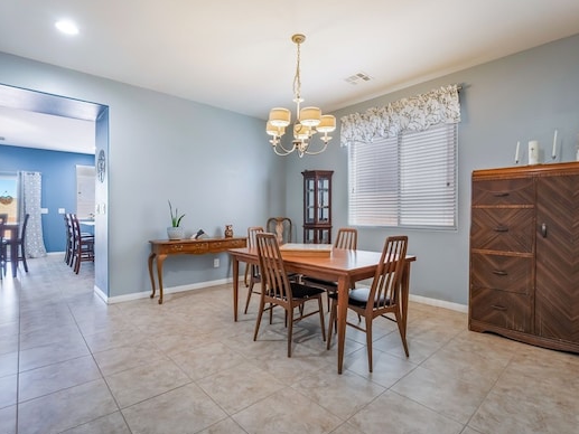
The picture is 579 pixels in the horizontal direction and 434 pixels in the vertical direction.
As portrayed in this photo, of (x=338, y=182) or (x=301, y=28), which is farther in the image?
(x=338, y=182)

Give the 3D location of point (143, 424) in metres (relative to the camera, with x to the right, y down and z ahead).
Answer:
(-0.75, 1.07, 1.62)

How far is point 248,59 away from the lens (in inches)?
127

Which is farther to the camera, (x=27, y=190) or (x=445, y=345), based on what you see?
(x=27, y=190)

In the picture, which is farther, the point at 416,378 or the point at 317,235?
the point at 317,235

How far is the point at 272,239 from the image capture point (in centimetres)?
245

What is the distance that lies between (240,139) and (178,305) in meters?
2.70

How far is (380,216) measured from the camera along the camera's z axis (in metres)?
4.25

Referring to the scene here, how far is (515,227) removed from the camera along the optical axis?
8.86 feet

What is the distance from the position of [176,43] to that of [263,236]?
2.01 m

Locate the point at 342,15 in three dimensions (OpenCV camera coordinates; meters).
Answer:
(0.42, -1.61, 2.50)

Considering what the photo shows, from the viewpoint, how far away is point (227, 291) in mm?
4389

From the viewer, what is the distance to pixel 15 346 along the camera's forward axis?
2.53m

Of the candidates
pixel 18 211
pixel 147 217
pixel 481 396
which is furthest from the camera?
pixel 18 211

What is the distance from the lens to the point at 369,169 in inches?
172

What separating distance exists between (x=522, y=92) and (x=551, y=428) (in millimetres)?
2876

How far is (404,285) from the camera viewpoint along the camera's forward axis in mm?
2631

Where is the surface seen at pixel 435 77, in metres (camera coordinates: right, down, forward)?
(1.68, -1.61, 3.66)

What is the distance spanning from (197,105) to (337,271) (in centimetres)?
348

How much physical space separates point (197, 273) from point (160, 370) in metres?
2.43

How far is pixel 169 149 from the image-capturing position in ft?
13.9

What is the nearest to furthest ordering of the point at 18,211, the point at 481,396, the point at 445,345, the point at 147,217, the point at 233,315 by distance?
the point at 481,396 → the point at 445,345 → the point at 233,315 → the point at 147,217 → the point at 18,211

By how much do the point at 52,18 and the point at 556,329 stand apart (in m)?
4.72
